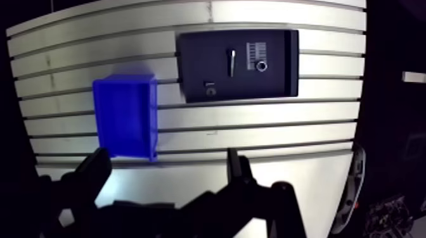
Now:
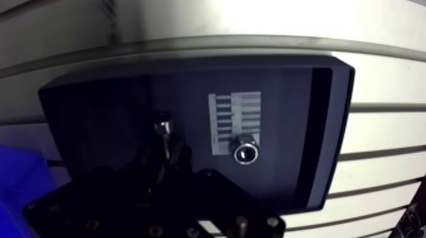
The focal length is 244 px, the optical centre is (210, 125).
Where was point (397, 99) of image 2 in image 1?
[327, 48]
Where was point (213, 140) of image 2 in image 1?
[248, 62]
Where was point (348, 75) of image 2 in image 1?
[296, 33]
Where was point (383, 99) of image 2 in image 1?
[319, 48]
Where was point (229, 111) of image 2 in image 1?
[254, 49]
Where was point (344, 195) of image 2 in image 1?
[311, 102]
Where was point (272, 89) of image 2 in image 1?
[270, 41]
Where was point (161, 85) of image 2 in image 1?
[229, 39]
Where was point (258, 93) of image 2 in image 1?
[265, 43]
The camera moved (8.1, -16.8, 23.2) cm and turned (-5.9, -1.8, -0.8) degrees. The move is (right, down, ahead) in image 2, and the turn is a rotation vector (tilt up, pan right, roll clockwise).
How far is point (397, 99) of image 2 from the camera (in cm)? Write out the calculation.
Match in image 1: (327, 48)
Lens distortion: too large to triangulate
Depth by eye: about 16.6 cm
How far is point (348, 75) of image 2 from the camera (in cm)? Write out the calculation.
Match in image 1: (296, 33)
Lens distortion: too large to triangulate
Depth by eye: about 13.0 cm
